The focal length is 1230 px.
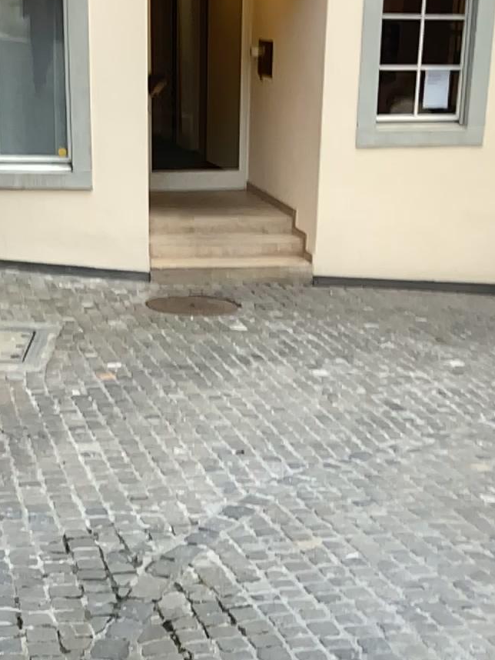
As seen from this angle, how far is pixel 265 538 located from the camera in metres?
4.57

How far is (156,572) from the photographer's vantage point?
4212mm

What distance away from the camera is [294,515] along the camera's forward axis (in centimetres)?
483

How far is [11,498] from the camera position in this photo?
4.87m
